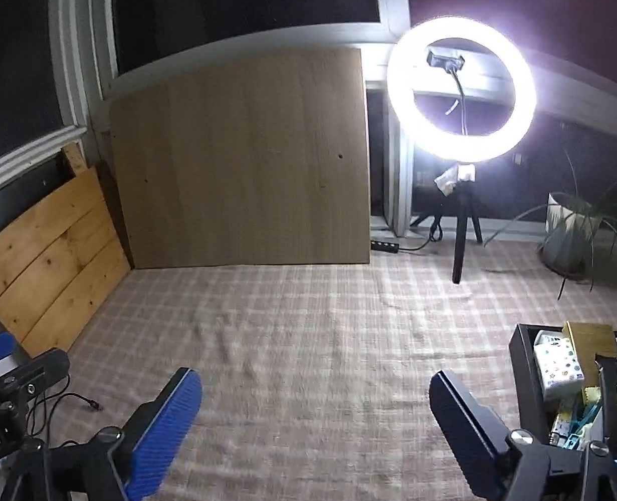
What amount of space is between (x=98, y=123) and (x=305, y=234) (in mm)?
592

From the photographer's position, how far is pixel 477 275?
530 millimetres

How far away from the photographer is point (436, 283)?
52.4 centimetres

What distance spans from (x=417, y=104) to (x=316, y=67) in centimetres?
19.7

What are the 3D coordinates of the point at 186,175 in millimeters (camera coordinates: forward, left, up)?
(581, 246, 157)

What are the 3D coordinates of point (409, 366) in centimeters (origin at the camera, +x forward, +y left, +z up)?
(38.1, -13.7, -15.4)

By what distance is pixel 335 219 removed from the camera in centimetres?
57.4

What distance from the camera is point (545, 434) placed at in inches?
8.39

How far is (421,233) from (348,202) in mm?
224

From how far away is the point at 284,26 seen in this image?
474 mm

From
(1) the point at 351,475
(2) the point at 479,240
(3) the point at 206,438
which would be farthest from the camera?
(2) the point at 479,240

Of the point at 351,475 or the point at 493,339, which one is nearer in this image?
the point at 351,475

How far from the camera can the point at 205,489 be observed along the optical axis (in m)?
0.254

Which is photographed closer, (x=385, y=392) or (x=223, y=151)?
(x=385, y=392)

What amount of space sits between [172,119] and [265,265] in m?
0.360

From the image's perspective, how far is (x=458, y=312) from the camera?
0.455m

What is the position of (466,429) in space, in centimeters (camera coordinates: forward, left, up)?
(6.8, -4.5, -4.9)

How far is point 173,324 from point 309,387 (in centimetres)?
27.7

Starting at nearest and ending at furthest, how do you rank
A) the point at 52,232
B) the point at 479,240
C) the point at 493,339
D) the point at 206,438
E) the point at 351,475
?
1. the point at 351,475
2. the point at 206,438
3. the point at 493,339
4. the point at 52,232
5. the point at 479,240

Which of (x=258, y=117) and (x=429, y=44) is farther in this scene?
(x=258, y=117)

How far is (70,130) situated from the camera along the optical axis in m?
0.542

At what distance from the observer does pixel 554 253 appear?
50.3 centimetres

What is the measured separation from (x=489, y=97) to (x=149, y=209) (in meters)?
0.731
